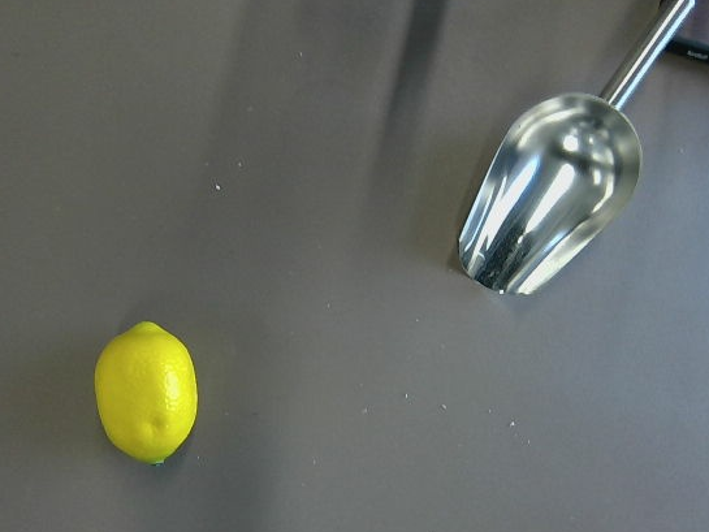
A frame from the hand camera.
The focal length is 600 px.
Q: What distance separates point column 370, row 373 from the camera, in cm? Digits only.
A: 42.9
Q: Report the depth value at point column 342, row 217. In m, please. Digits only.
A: 0.437
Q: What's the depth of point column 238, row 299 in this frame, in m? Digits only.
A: 0.429
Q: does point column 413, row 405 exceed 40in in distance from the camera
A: no
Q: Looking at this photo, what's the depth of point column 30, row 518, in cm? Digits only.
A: 41.0
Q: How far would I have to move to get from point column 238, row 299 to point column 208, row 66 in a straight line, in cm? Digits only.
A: 17.1
